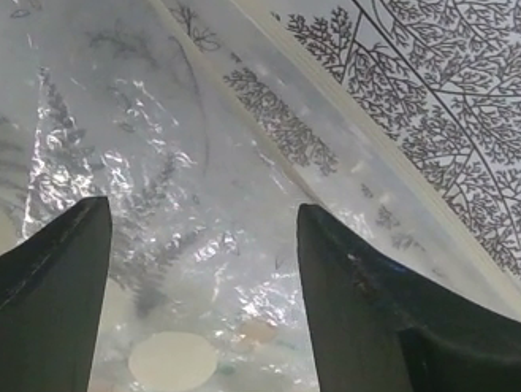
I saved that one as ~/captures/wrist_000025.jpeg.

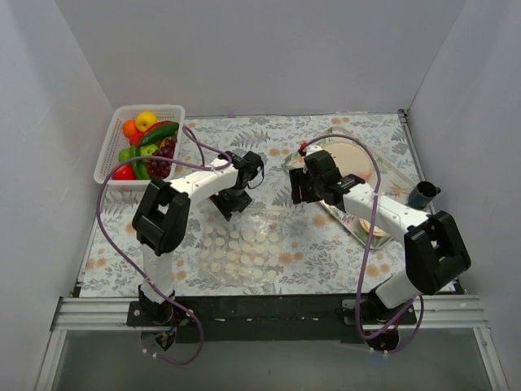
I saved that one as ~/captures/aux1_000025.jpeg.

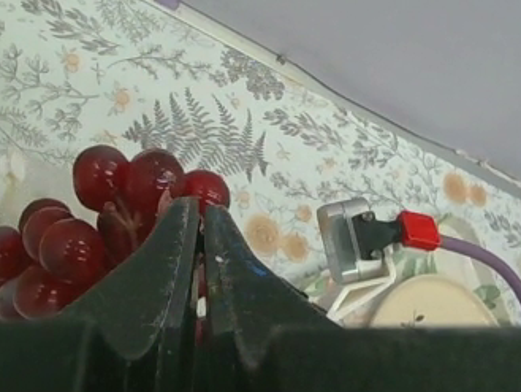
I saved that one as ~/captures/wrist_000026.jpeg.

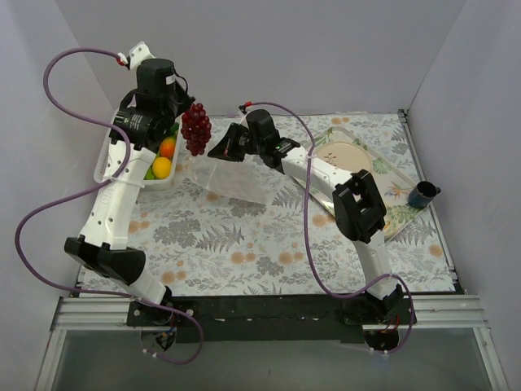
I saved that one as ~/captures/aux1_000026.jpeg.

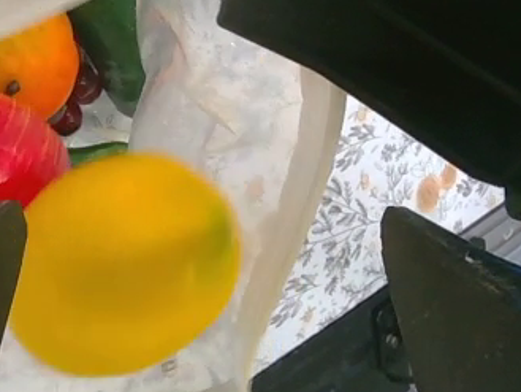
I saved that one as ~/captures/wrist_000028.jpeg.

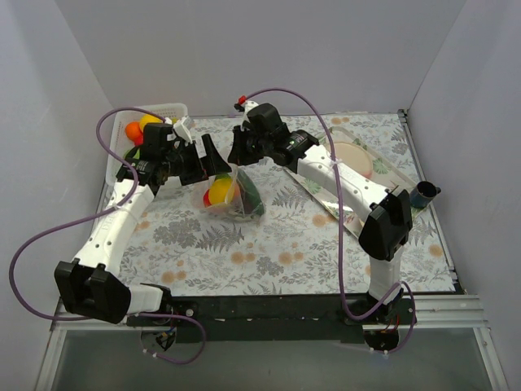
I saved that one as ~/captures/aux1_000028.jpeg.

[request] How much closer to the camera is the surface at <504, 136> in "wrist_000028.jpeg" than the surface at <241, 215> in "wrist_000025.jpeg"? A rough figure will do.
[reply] 4 cm.
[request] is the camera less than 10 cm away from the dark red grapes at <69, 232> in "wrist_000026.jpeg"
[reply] No.
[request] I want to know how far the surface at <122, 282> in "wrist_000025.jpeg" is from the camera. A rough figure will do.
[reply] 21 cm.
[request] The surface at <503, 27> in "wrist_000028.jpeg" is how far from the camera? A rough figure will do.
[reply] 13 cm.
